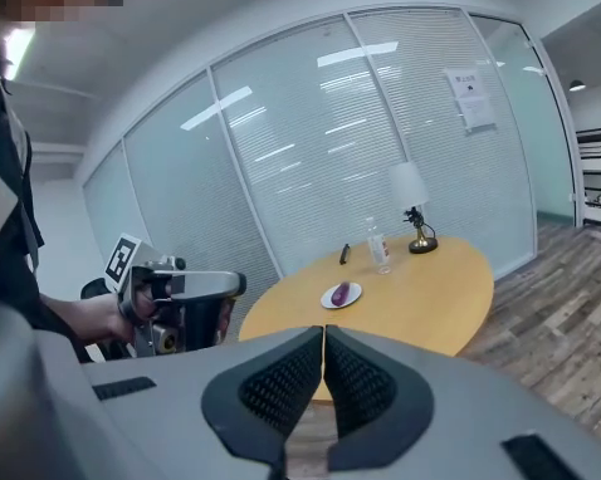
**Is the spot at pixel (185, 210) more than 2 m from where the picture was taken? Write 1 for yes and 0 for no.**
0

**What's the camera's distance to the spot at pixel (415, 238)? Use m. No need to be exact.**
Its depth is about 0.88 m.

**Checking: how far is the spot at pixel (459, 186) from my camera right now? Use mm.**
It's about 998 mm away.

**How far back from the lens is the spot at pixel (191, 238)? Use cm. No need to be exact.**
147 cm.

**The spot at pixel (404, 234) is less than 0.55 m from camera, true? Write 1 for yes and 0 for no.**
0

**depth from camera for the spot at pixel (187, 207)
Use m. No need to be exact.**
I'd say 1.41 m.

